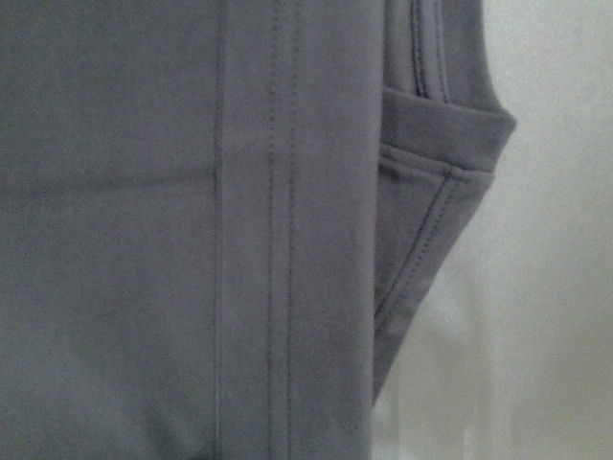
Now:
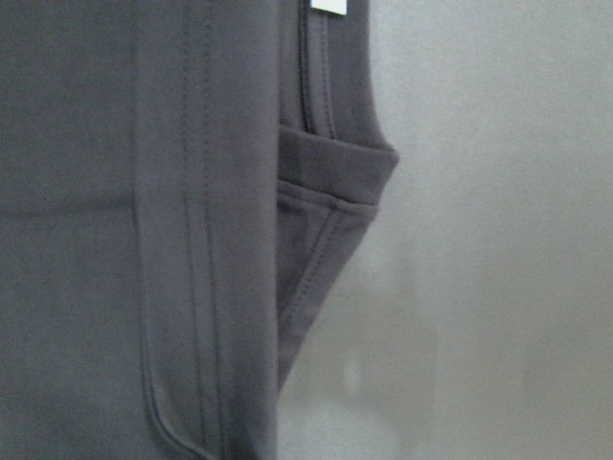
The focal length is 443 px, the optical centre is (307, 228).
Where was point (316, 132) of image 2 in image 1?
[429, 96]
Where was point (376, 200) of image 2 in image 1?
[493, 167]
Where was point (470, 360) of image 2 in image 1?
[590, 339]
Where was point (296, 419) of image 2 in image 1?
[409, 397]
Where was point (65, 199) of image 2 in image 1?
[183, 168]
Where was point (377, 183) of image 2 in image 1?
[493, 149]
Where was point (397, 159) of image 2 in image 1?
[513, 123]
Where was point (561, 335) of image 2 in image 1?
out of view
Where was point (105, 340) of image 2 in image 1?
[222, 310]
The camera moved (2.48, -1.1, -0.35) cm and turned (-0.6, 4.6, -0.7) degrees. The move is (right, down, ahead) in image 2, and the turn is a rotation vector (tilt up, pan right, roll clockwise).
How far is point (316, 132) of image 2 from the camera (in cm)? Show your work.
In image 1: (429, 96)
Lens distortion: small
Without the rotation = (429, 96) rotated by (0.6, -4.6, 0.7) degrees = (393, 95)
Disparity in x = 393 - 316 = 77 px
Pixels from centre = 393 - 307 = 86 px
Depth = (focal length * move right - pixels from centre * move ahead) / disparity = (443 * 2.48 - 86 * (-0.35)) / 77 = (1098.64 - (-30.1)) / 77 = 1128.74 / 77 = 14.7 cm
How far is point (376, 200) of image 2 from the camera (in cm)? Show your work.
In image 1: (493, 167)
Lens distortion: small
Without the rotation = (493, 167) rotated by (0.6, -4.6, 0.7) degrees = (453, 166)
Disparity in x = 453 - 376 = 77 px
Pixels from centre = 453 - 307 = 146 px
Depth = (focal length * move right - pixels from centre * move ahead) / disparity = (443 * 2.48 - 146 * (-0.35)) / 77 = (1098.64 - (-51.1)) / 77 = 1149.74 / 77 = 14.9 cm
